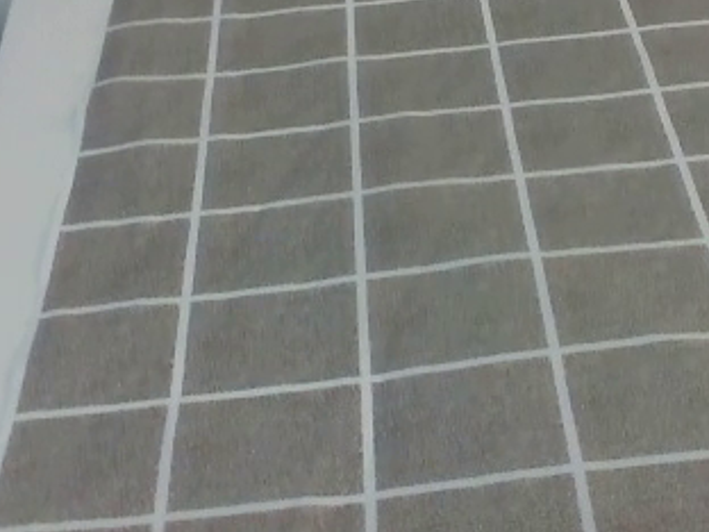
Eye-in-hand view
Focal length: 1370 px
Could you check if pixel (471, 387) is closer to the camera than 61 cm?
A. Yes
B. No
A
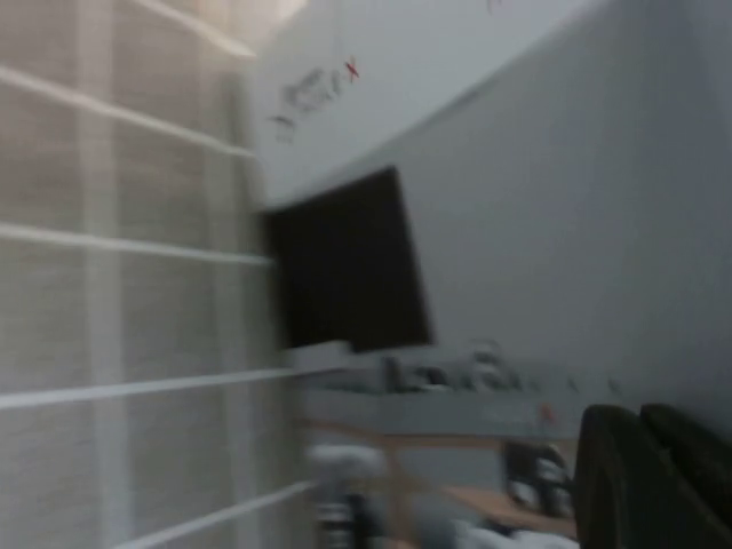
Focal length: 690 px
Could you check if pixel (729, 461) is closer to the camera than 4 cm?
A. No
B. Yes
A
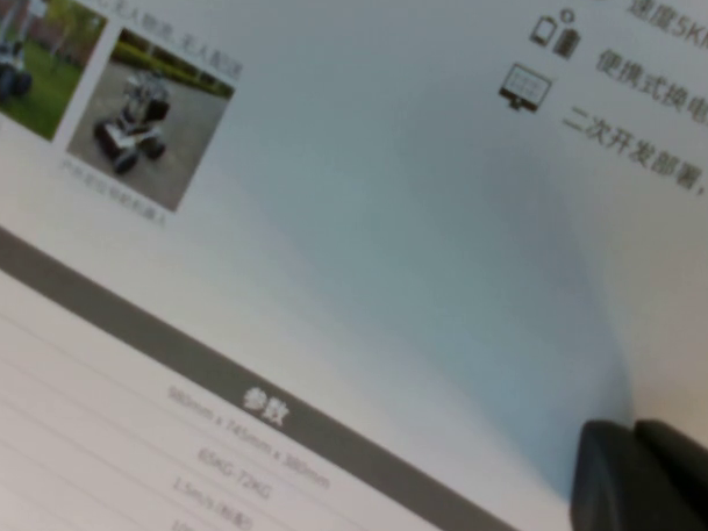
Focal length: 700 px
Could you check if pixel (578, 227) is closer to the camera than 17 cm?
A. Yes
B. No
A
